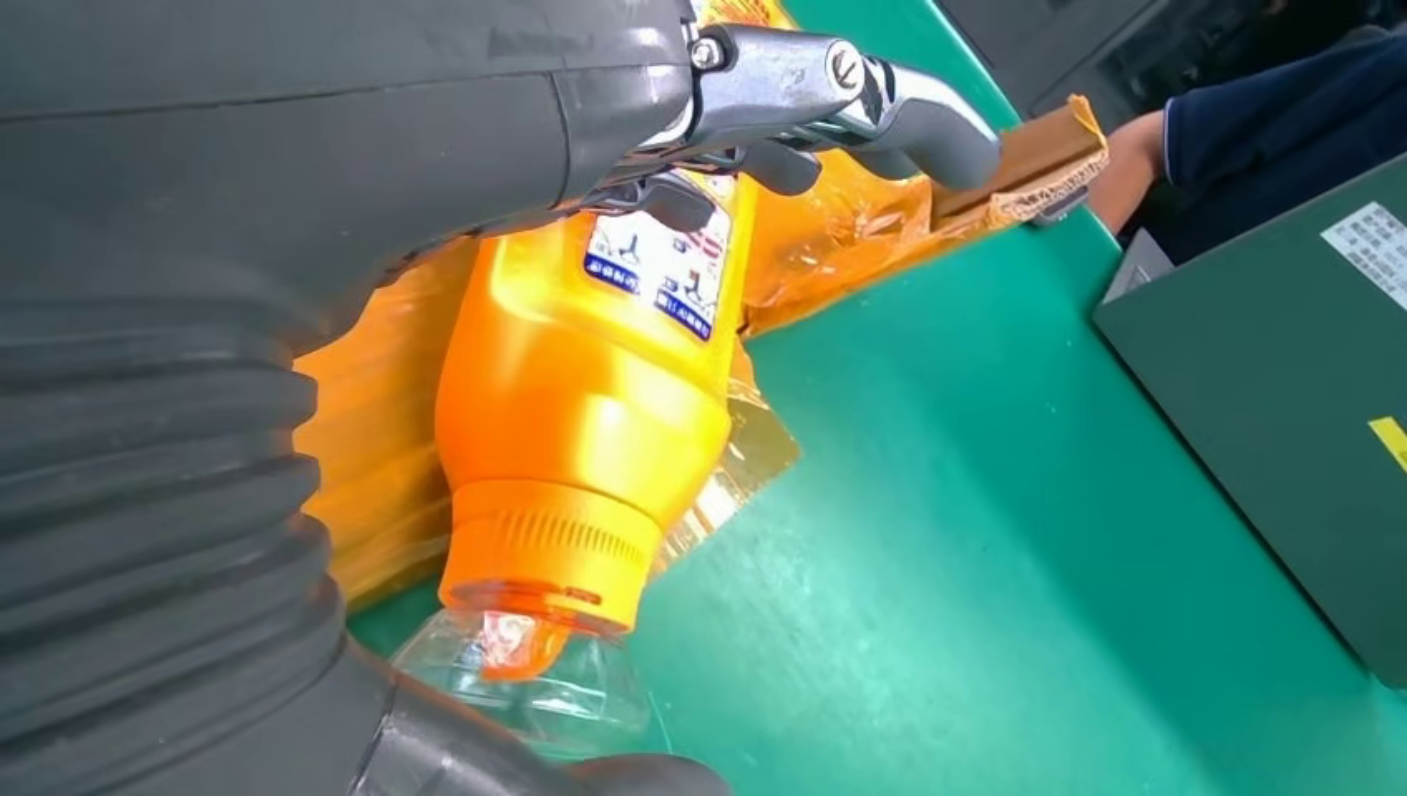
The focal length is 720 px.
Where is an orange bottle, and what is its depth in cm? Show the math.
Position in the image: (583, 382)
Edges: (436, 408), (725, 442)
Apparent span = √((725 − 436)² + (442 − 408)²) = 291 px
Actual span ≈ 6.7 cm
Distance from the camera = focal length × actual span / apparent span = 720 × 6.7 / 291 = 16.6 cm
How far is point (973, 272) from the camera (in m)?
0.38
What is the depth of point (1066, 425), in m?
0.38
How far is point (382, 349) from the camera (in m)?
0.17
